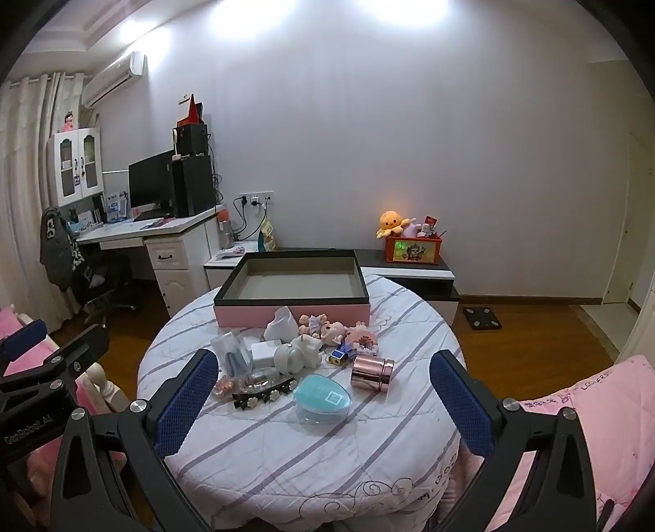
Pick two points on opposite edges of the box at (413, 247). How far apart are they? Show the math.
Physical size ≈ 15.2 cm
Opposite edges: (413, 237), (413, 263)
Size in the image = 263 - 237 = 26 px
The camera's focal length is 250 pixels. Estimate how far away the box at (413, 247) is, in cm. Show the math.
Depth = focal length × physical size / size in the image = 250 × 15.2 / 26 = 146.2 cm
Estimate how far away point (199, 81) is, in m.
1.228
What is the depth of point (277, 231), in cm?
169.2
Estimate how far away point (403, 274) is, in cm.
131.5
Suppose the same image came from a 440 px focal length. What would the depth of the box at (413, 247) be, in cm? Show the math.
Depth = focal length × physical size / size in the image = 440 × 15.2 / 26 = 257.2 cm
